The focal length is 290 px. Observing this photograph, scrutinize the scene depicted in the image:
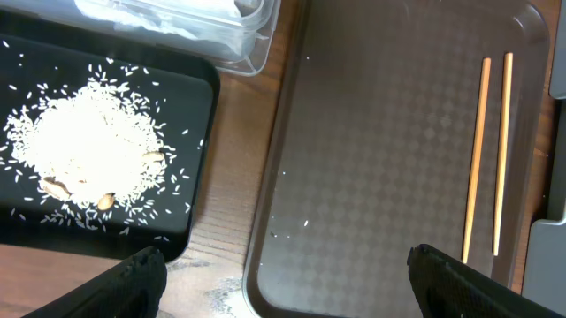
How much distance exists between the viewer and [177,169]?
0.939 feet

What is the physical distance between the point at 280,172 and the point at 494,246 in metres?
0.270

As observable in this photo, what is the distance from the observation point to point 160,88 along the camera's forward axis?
0.285 metres

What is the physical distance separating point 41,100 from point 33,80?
20 millimetres

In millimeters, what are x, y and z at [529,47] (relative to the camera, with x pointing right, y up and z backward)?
(298, 138, -348)

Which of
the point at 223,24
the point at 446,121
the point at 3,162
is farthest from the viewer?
the point at 446,121

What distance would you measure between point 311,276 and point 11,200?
0.298 metres

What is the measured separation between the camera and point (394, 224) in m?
0.319

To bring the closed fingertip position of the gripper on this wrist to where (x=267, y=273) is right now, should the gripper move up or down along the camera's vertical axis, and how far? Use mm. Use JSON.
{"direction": "down", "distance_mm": 84}

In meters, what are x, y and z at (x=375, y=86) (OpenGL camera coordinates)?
(0.100, 0.082, -0.319)

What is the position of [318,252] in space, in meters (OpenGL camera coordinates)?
(0.035, -0.099, -0.306)

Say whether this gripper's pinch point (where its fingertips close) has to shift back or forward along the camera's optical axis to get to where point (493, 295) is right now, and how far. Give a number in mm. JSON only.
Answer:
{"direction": "back", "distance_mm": 34}

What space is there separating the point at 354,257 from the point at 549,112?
30.4 centimetres

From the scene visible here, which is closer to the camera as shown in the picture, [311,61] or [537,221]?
[311,61]

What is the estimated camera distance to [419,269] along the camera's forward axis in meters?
0.090

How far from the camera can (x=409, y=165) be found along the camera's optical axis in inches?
12.73

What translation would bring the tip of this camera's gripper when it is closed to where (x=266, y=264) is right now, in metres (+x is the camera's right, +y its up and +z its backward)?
(-0.019, -0.075, -0.202)

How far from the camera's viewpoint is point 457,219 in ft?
1.086

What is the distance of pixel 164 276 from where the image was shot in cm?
9.7

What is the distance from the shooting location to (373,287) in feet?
1.030

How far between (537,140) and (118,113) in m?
0.478

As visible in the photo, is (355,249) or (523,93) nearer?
(355,249)

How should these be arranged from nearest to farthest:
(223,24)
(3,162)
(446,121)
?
(223,24)
(3,162)
(446,121)

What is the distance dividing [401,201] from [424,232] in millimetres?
45

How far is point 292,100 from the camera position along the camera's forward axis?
1.000ft

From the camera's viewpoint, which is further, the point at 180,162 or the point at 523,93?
the point at 523,93

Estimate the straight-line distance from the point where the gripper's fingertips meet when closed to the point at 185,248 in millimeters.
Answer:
210
